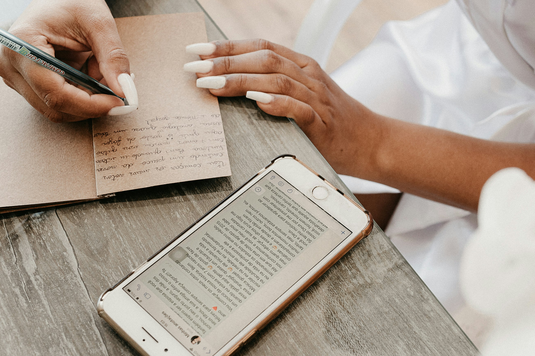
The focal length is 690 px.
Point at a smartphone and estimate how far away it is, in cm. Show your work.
Pixel: (233, 271)
Edges: (134, 346), (338, 190)
Apparent size = sqrt((338 - 134)**2 + (346 - 190)**2) = 257 px
True size ~ 12.4 cm
Depth = focal length * true size / apparent size = 690 * 12.4 / 257 = 33.3 cm
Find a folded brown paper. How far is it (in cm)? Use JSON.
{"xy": [93, 145], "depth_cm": 37.1}
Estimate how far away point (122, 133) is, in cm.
37.5
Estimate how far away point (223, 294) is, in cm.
32.5
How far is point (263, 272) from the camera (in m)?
0.332
